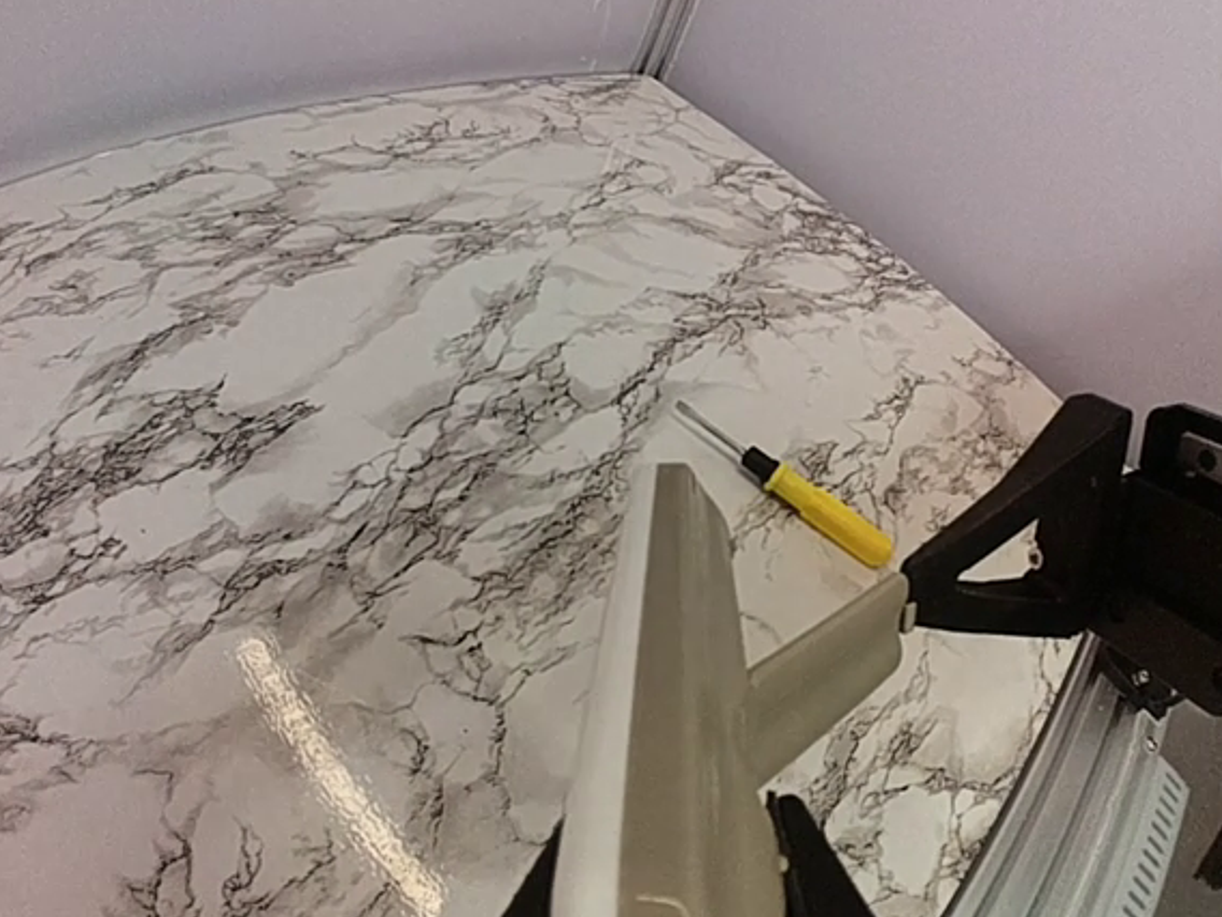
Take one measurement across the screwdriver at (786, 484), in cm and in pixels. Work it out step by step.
Real span ~ 14.8 cm
Opposite edges: (676, 405), (888, 558)
Apparent span = sqrt((888 - 676)**2 + (558 - 405)**2) = 261 px
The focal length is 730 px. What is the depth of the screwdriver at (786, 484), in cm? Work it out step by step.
Distance = focal length * real span / apparent span = 730 * 14.8 / 261 = 41.4 cm
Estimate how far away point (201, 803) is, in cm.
20.4
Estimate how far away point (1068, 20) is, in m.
0.516
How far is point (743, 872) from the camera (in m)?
0.065
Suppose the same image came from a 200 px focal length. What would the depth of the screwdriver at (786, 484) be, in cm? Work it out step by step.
Distance = focal length * real span / apparent span = 200 * 14.8 / 261 = 11.3 cm
